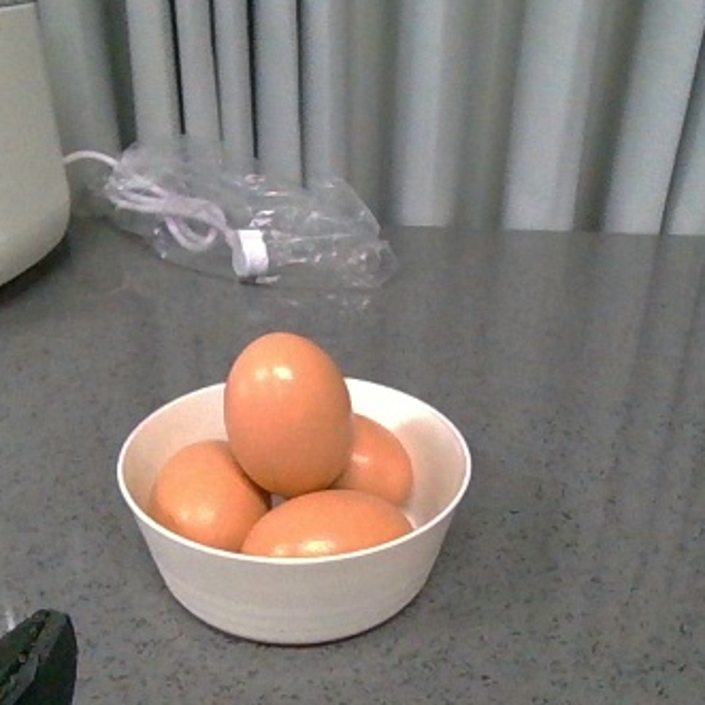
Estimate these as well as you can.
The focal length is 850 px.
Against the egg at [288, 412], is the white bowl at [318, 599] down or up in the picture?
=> Down
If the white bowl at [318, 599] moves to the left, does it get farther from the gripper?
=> Yep
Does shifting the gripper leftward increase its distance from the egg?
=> Nope
